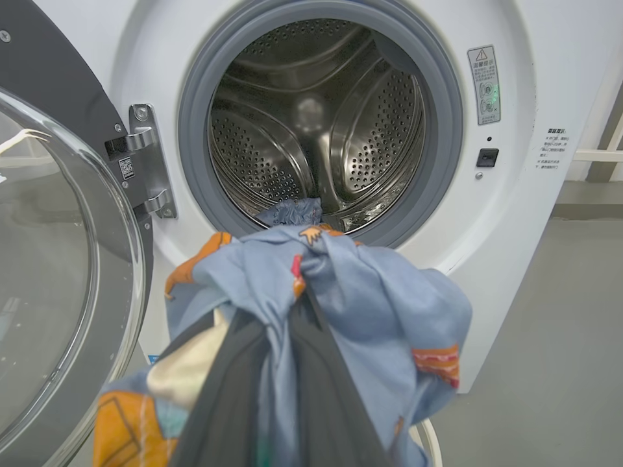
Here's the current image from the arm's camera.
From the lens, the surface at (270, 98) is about 62.4 cm away.
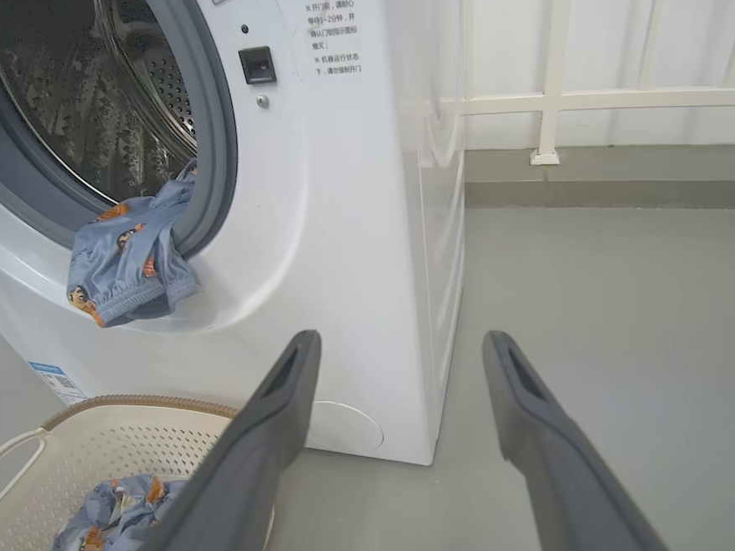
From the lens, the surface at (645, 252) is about 70.7 cm away.
